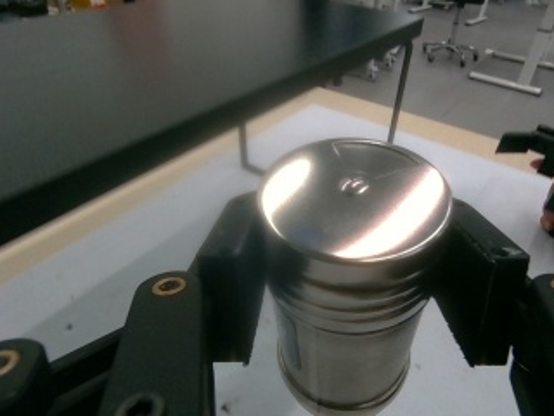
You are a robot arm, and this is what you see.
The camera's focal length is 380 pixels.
For my depth test, please say which of the steel canister at 354,260 and point 489,382 is the farther object.

point 489,382

Check: point 222,54 nearer than 3.6 inches to camera?

no

Camera-to-point 447,85 range, in inches? Digits only.

100.8

Is point 470,104 nearer to the camera than point 94,207, or the other way round?

point 94,207

Point 97,91 is how far from the camera, in inches? Digits only.

6.9

Distance from the steel canister at 354,260 to point 222,54, in inches? Digits only.

7.6

how far away is point 302,274 from the camera in this shot
[inches] Digits only.

2.4

How far would I have to move to get from point 97,91 to point 489,382 in a straight line, in inches? Digits only.

13.0

